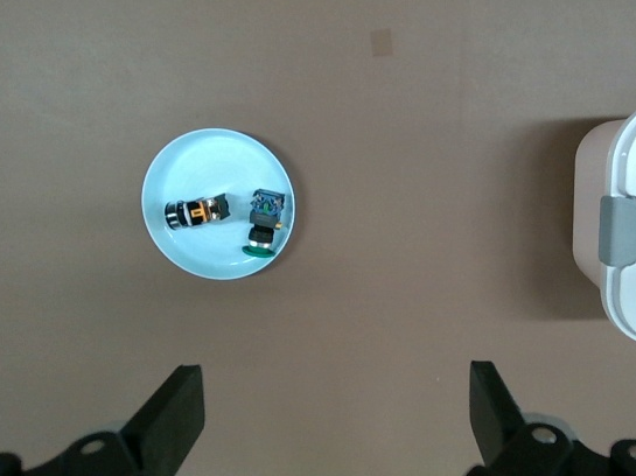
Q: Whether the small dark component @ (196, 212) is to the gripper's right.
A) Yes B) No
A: B)
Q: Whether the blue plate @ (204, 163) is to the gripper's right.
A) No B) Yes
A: A)
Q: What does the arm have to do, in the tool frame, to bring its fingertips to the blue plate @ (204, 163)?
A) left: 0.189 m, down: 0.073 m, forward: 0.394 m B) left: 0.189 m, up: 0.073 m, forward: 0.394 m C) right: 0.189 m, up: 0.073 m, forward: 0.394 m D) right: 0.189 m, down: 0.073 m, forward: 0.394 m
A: B)
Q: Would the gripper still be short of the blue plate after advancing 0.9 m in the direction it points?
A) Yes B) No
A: B)
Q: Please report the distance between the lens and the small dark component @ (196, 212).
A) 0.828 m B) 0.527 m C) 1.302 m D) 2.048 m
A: B)
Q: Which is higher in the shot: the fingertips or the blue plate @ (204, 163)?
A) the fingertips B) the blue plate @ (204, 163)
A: B)
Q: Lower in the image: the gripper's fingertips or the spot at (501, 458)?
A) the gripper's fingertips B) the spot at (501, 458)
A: B)
